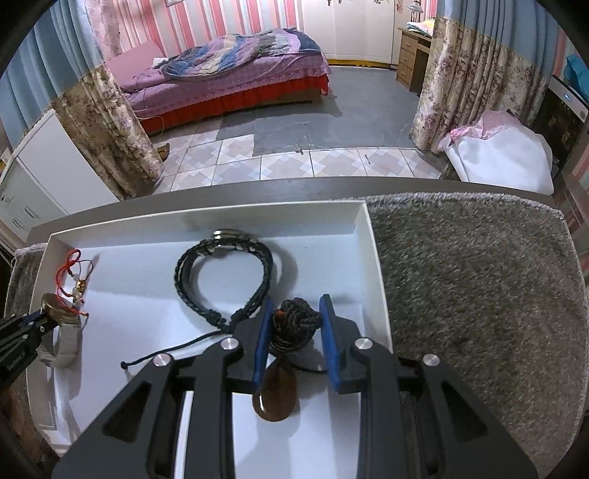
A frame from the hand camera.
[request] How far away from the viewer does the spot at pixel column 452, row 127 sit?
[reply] around 41.3 inches
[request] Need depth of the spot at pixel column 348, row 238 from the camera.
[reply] around 6.0 inches
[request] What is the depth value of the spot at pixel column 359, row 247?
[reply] around 5.5 inches
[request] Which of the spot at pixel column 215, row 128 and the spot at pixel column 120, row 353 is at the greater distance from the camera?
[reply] the spot at pixel column 215, row 128
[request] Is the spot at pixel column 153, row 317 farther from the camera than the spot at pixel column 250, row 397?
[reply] yep
